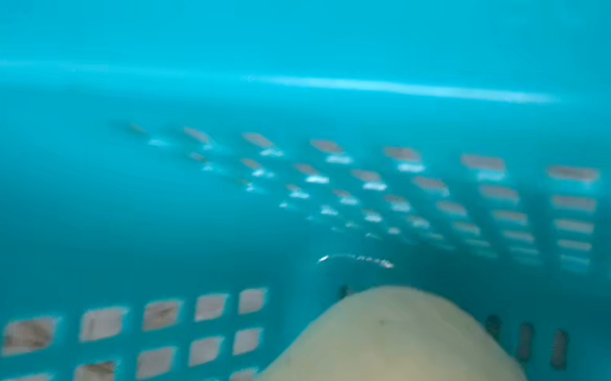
Tell me the distance from the viewpoint to the surface at column 439, row 374. Answer in a sentence. I'd say 9.0 centimeters.
What is the depth value of the surface at column 222, row 362? Tell me briefly. Looks like 14.6 centimeters.
Checking: how far is the surface at column 422, row 301 from my camera right now? Tell me briefly. Roughly 10.2 centimeters.
From the camera's point of view, which is nearer: the surface at column 69, row 89 or the surface at column 318, row 288? Answer in a sentence. The surface at column 69, row 89 is closer to the camera.
Need depth of the surface at column 170, row 190 from the camera. Tell me briefly. Roughly 11.8 centimeters.
Depth estimate for the surface at column 362, row 339, please. Answer in a sentence. The depth is 9.7 centimeters.
